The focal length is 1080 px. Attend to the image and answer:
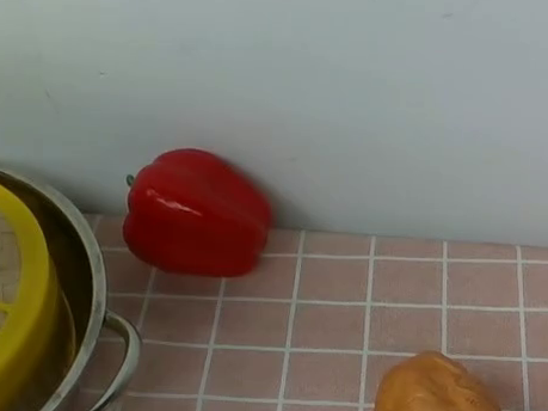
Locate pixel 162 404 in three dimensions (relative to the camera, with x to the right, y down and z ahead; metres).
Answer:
(-0.066, 0.118, 0.638)

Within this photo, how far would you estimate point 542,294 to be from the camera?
0.681 m

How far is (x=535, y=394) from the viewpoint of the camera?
0.625 m

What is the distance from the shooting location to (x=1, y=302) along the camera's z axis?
1.893ft

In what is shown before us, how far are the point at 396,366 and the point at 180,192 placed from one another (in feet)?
0.578

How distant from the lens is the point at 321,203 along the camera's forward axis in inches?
28.78

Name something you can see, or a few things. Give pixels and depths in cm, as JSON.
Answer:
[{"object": "pot", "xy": [86, 259], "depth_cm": 63.6}]

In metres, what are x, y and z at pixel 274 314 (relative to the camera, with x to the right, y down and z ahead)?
(0.000, 0.069, 0.683)

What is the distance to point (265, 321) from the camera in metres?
0.680

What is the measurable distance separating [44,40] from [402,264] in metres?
0.266

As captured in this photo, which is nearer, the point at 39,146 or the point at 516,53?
the point at 516,53

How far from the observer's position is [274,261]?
719 mm

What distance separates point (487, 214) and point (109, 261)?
10.01 inches

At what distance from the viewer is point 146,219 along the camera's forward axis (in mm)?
679

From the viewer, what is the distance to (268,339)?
668 millimetres

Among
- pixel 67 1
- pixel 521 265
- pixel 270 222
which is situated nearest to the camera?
pixel 67 1

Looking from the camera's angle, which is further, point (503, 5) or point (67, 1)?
point (67, 1)

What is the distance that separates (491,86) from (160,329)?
9.89 inches
